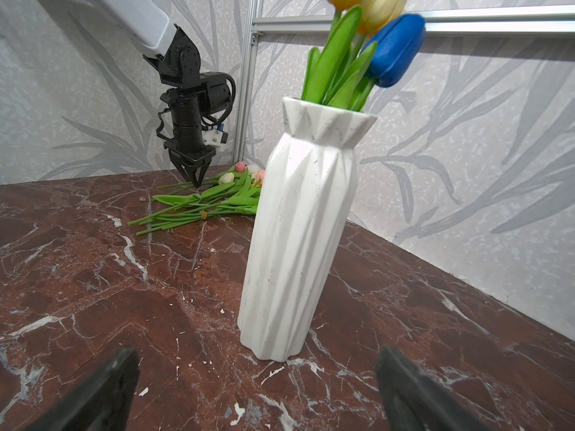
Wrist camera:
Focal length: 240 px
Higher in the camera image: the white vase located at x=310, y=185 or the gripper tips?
The white vase located at x=310, y=185 is higher in the camera image.

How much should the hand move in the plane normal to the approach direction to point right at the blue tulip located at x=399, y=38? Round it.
You'd move 10 cm to the right and 11 cm up.

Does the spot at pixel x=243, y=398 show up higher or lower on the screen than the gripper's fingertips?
The spot at pixel x=243, y=398 is lower in the photo.

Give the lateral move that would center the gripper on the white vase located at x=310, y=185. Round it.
Estimate: 4 cm to the right.

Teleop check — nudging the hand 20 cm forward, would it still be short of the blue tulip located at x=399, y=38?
No

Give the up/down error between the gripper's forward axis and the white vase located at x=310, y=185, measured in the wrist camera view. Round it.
The white vase located at x=310, y=185 is 3 cm up.

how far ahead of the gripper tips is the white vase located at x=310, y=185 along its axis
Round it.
That'd be 11 cm.

